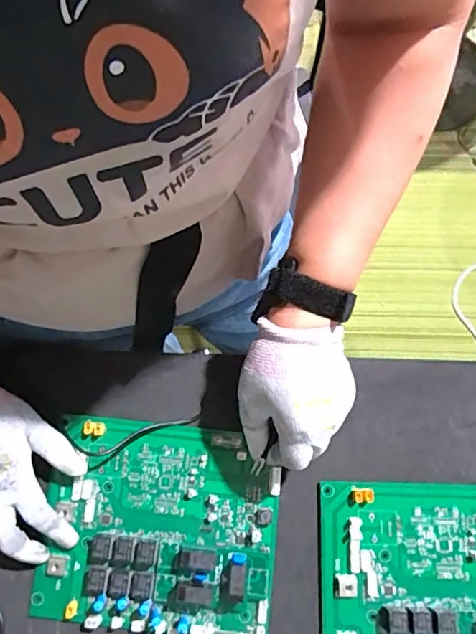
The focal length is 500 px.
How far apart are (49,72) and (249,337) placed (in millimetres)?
486

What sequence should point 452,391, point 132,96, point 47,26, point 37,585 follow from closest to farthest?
point 47,26 → point 132,96 → point 37,585 → point 452,391

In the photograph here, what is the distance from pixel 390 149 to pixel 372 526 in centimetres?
29.6

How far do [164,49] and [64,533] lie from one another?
1.188 feet

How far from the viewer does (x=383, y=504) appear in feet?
1.370

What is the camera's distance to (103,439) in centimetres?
42.7

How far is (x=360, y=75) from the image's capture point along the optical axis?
326 mm

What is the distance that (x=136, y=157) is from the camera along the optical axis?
9.28 inches

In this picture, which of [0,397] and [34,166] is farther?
[0,397]

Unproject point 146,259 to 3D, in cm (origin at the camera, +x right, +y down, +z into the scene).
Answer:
(-6.6, -3.9, 35.6)

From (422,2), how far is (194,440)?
0.341 meters

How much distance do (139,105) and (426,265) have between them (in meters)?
1.376

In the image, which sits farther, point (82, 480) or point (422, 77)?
point (82, 480)

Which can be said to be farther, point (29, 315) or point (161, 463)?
point (161, 463)

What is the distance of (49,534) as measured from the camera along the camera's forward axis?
0.383 meters

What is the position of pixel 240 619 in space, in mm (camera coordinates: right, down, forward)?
(2, 255, 391)

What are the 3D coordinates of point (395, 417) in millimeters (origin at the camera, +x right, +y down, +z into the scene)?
(139, 92, 442)

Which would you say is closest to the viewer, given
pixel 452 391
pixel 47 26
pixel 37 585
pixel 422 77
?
pixel 47 26

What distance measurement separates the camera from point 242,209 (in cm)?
38.3

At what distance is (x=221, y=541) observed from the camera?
407 mm

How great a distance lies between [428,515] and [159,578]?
0.771 ft

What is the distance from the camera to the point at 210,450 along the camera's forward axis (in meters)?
0.426

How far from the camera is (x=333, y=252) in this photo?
0.350 m
